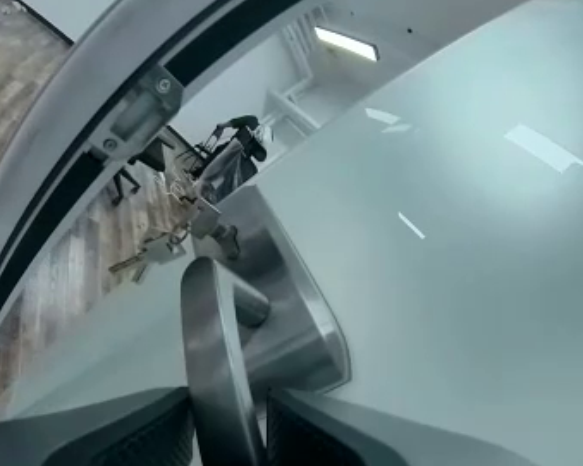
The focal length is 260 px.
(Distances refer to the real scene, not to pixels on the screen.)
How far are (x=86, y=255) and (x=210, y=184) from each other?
1.655m

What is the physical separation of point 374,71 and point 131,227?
12.399ft

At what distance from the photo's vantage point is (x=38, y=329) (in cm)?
61.0

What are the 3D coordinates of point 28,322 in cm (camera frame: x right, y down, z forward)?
(-92.0, 30.6, 58.4)

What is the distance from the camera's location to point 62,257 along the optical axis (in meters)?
0.898

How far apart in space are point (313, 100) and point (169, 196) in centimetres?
298.3

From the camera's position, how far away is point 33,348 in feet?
1.808

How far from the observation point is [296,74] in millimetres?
4218

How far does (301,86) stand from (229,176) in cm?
271.3

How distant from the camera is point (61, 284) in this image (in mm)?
811

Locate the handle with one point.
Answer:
[219, 377]

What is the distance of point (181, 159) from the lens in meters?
3.471

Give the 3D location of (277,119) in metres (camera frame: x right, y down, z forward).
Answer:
(-0.184, -1.942, 4.323)

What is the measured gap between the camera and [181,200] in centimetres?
264.2

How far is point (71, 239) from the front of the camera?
3.299 feet
